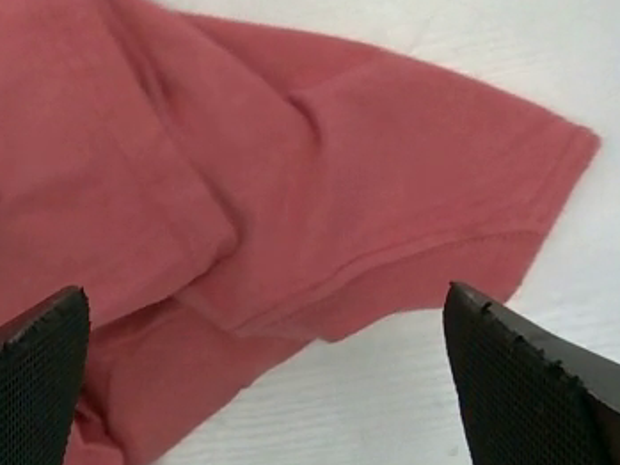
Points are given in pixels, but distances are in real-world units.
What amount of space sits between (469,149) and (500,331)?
17.7 cm

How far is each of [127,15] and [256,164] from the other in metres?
0.092

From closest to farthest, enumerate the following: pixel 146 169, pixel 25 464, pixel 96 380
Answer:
pixel 25 464
pixel 146 169
pixel 96 380

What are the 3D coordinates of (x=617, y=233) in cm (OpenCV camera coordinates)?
(13.2, 0.0, 30.8)

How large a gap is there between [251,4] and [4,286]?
163 millimetres

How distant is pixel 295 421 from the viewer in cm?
32.0

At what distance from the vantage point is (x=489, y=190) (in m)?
0.288

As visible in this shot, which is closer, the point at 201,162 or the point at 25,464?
the point at 25,464

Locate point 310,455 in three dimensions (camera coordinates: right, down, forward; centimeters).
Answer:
(0.0, 10.1, 32.0)

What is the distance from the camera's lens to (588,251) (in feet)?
1.014

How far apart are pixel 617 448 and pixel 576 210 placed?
0.246 meters

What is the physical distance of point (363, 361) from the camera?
1.040 feet

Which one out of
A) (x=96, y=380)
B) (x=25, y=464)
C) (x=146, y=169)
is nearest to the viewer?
(x=25, y=464)

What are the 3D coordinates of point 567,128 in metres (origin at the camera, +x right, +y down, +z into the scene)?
(0.105, -0.043, 0.288)

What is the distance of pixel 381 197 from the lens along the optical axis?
0.283m

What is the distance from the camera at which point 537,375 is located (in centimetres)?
10.3

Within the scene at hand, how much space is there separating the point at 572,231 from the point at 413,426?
111mm

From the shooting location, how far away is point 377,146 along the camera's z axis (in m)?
0.284

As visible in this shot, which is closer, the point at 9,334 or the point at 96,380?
the point at 9,334

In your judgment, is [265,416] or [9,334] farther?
[265,416]

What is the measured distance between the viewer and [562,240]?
0.310 metres

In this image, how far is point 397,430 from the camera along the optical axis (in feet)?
1.041

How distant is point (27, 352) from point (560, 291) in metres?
0.254
